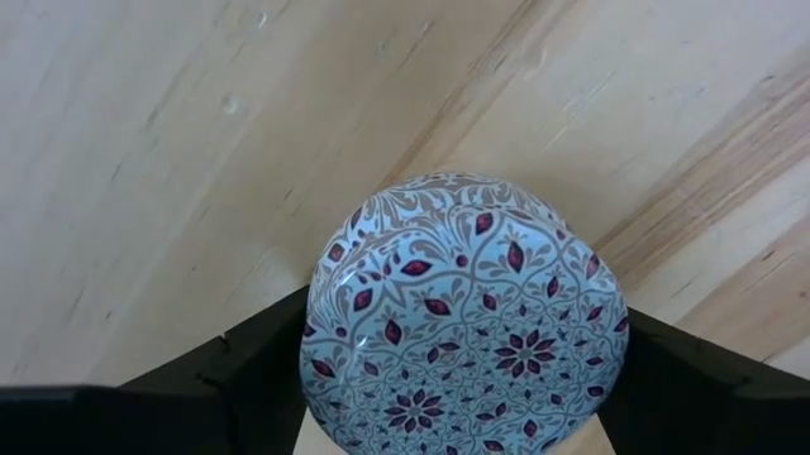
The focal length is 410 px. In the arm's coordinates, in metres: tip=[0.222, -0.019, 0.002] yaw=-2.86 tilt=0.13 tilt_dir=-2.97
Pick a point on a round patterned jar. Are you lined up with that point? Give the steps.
Round patterned jar: pixel (468, 315)
Spot straight below the gripper: (446, 302)
Offset right in the picture ≈ -0.005 m (measured in the arm's xy plane; from this camera angle, the point appears right of the landing spot)
Offset up in the picture ≈ 0.020 m (measured in the arm's xy plane; from this camera angle, the point appears below the landing spot)
Picture right, in the arm's axes = (cos(yaw), sin(yaw)) = (cos(-2.86), sin(-2.86)) = (-0.961, -0.278)
Picture up, in the arm's axes = (-sin(yaw), cos(yaw)) = (0.278, -0.961)
Move = offset right × picture right + offset up × picture up = -0.005 × (-0.961, -0.278) + 0.020 × (0.278, -0.961) = (0.010, -0.018) m
Goal = tip + move = (0.222, -0.019) + (0.010, -0.018) = (0.232, -0.037) m
Length of the move = √(0.010² + (-0.018)²) = 0.021 m
Lined up (within 0.02 m)? 0.021 ≥ 0.02, so no
